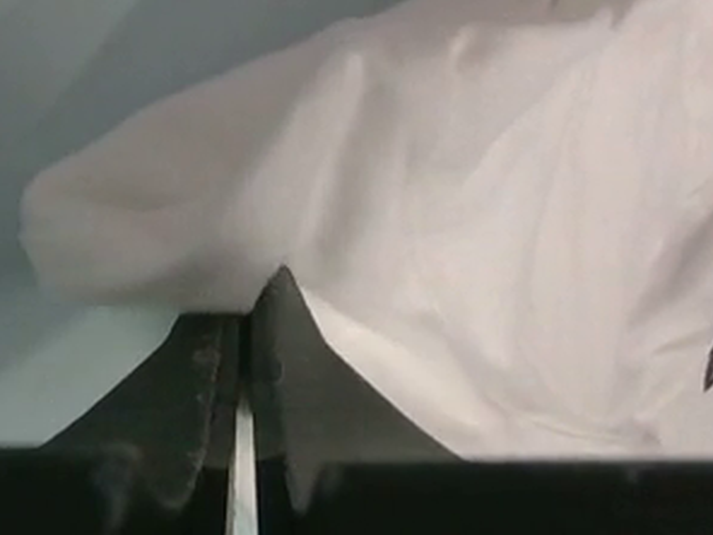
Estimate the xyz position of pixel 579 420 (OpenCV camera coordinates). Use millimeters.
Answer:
(59, 40, 265)

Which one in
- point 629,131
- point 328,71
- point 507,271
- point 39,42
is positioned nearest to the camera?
point 39,42

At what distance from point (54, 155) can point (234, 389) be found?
0.056 m

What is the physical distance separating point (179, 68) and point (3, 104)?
0.031 m

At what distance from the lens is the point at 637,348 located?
0.933 ft

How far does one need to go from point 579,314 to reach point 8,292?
161 mm

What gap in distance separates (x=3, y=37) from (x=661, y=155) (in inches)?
7.86

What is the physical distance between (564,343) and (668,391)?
75 millimetres

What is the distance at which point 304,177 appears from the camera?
15.2cm

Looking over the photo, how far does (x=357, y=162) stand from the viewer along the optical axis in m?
0.162

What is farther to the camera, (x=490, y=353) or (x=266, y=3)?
(x=490, y=353)

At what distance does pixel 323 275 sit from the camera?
163 mm

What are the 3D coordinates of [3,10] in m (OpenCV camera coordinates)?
(-0.049, -0.036, 0.123)

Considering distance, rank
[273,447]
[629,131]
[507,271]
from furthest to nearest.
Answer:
[629,131]
[507,271]
[273,447]

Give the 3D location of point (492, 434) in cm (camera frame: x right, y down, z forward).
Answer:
(3.1, 3.8, 22.8)

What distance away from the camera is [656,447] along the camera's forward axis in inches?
12.37

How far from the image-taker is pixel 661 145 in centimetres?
27.1

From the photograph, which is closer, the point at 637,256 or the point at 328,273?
the point at 328,273

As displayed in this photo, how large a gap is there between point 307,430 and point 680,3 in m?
0.201

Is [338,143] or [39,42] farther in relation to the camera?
[338,143]

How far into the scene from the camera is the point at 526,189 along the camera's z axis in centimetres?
21.6

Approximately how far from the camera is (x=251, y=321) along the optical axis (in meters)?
0.118

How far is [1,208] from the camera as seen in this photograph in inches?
5.17
